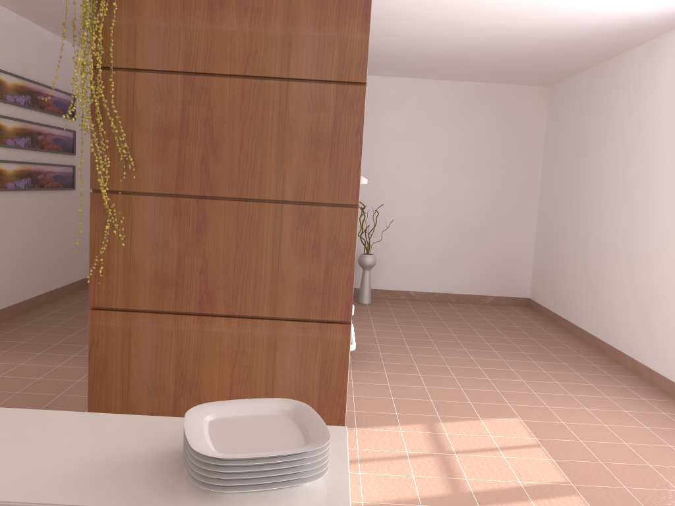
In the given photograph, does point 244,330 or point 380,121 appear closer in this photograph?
point 244,330

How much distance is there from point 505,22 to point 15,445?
13.6 ft

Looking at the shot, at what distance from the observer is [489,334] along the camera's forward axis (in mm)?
5328

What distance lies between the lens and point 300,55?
1901mm

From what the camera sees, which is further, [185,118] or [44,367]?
[44,367]

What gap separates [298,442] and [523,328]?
5085 mm

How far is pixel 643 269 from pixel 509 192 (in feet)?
8.07

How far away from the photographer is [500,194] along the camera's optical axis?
6.65 m

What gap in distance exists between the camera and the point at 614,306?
15.6 ft

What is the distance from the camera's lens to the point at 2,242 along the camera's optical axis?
476 centimetres

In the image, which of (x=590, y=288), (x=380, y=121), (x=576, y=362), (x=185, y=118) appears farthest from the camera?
(x=380, y=121)

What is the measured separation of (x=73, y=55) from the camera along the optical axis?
581 cm

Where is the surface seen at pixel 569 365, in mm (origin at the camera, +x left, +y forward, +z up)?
(-1777, 4470, -864)

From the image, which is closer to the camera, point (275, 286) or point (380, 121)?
point (275, 286)

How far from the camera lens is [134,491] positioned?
0.87 metres

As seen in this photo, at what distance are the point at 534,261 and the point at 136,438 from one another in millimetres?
6248

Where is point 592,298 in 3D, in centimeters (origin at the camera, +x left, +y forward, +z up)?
(-225, 517, -41)

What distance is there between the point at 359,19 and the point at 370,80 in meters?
4.77

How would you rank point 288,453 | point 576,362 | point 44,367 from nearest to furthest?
point 288,453
point 44,367
point 576,362

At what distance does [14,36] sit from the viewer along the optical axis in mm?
4744

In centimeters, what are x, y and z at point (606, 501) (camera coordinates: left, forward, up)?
(-114, 248, -106)

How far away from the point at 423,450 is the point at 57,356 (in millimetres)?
2598

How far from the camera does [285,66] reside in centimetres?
191
